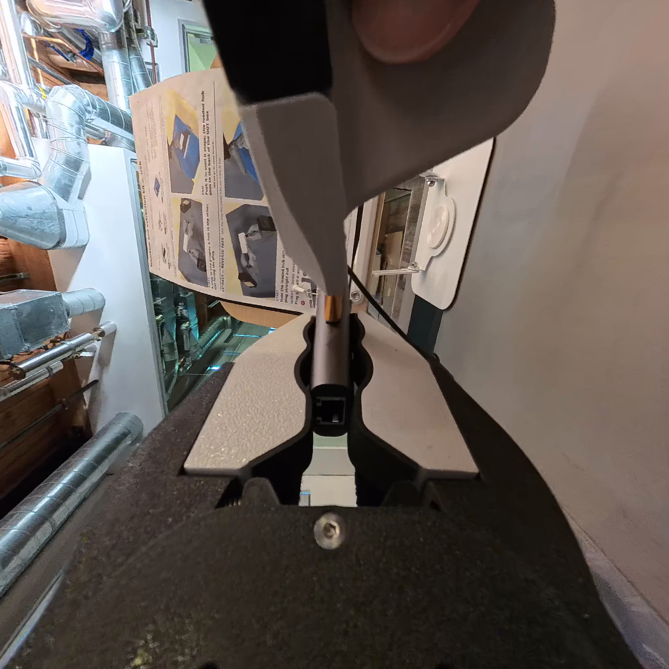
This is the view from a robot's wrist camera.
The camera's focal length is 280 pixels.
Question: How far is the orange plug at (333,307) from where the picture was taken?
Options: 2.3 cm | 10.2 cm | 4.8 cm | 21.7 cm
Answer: 10.2 cm

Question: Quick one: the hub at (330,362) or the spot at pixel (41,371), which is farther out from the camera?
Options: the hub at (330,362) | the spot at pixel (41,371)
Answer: the spot at pixel (41,371)

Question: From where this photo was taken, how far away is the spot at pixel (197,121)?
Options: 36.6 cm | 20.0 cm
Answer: 36.6 cm

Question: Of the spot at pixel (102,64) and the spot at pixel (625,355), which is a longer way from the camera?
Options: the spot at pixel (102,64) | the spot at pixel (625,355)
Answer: the spot at pixel (102,64)

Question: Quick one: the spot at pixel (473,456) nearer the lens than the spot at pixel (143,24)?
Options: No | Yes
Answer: Yes

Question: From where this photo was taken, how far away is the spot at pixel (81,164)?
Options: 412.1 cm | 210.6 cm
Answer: 210.6 cm

